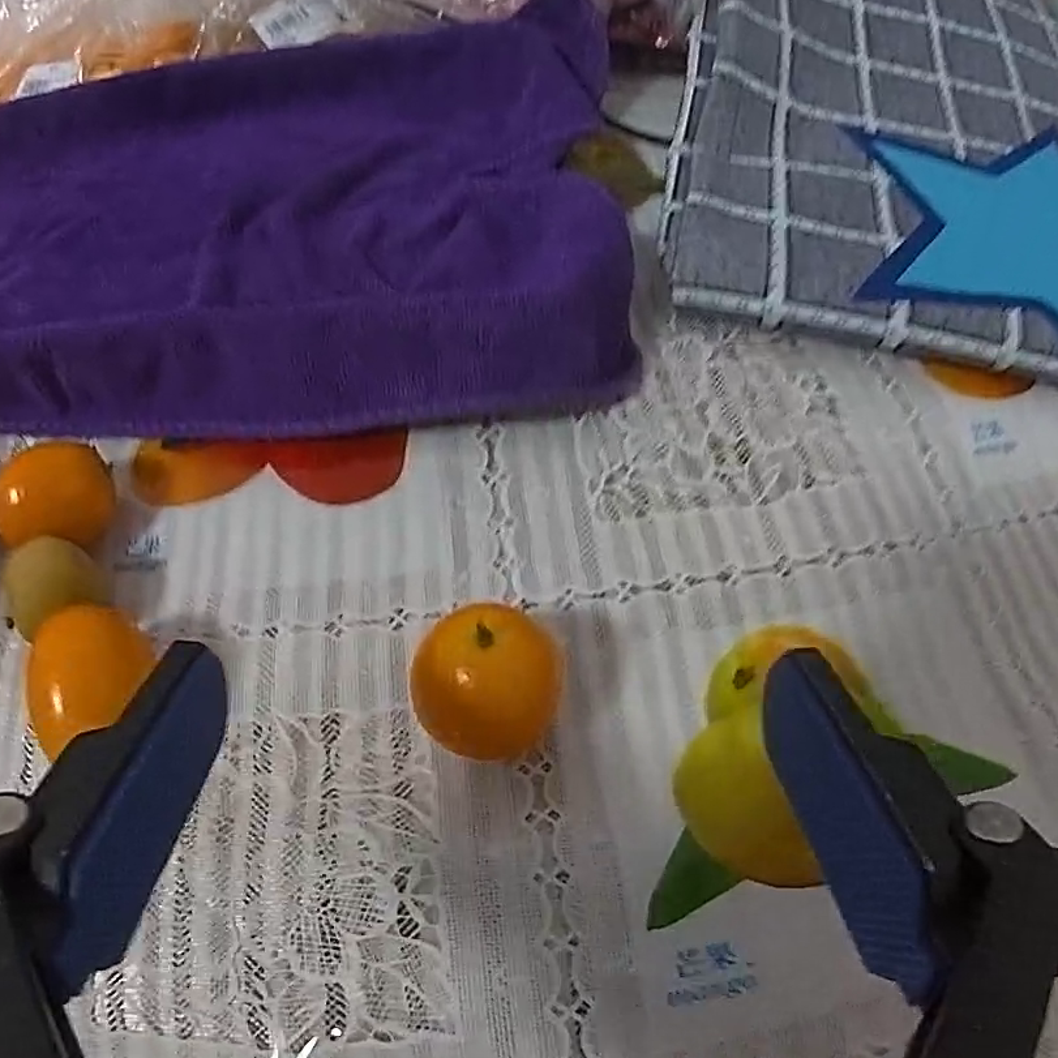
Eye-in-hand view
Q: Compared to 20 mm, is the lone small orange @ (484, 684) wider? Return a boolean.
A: true
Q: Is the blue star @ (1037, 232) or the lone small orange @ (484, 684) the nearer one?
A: the lone small orange
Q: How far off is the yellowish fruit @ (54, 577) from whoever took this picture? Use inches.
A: 6.8 in
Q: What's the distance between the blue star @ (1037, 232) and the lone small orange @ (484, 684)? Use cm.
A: 25.6 cm
